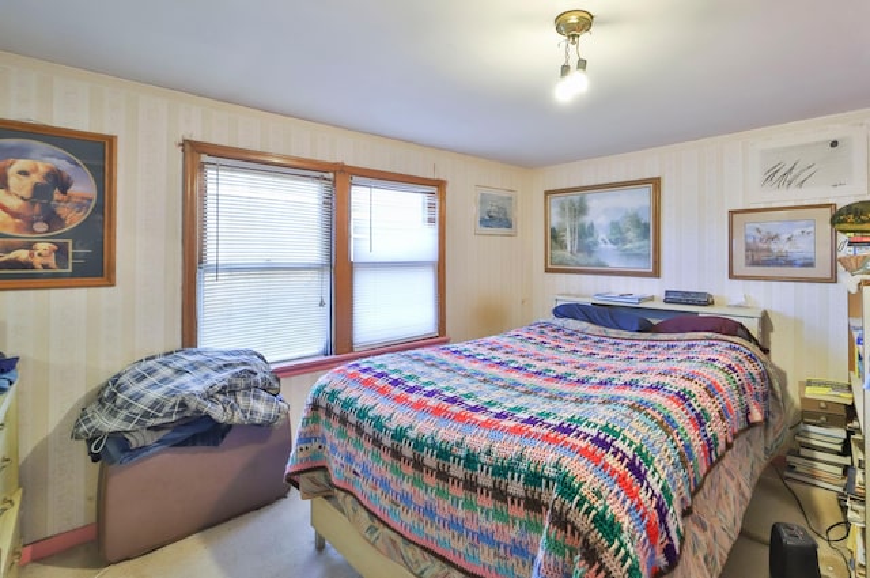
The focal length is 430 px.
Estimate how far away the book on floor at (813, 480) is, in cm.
262.9
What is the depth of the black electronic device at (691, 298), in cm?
324.1
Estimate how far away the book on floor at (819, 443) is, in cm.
260.0
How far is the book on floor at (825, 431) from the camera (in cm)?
258.4
